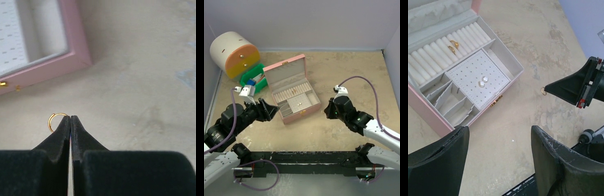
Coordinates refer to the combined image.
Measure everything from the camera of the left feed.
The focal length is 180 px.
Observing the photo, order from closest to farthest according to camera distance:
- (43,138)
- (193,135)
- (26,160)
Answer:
(26,160)
(193,135)
(43,138)

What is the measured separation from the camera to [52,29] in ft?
0.70

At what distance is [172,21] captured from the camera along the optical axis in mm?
227

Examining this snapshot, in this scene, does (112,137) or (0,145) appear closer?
(112,137)

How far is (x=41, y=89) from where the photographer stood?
266mm

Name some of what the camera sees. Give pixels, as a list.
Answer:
- gold ring (56, 121)

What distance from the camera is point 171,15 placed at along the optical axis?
8.96 inches

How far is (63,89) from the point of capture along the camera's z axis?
0.846 feet

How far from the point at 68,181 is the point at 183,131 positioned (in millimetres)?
198

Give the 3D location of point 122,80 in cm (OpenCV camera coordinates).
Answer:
(3.1, -2.2, 24.1)

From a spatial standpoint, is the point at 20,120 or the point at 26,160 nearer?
the point at 26,160

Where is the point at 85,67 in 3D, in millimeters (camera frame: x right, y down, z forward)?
(-17, -42, 248)

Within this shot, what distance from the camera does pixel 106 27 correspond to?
0.799 ft

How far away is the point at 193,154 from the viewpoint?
22.6 centimetres

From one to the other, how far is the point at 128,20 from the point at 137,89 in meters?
0.09

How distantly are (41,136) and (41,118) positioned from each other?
29 millimetres

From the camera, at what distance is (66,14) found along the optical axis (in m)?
0.18

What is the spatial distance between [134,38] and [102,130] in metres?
0.13
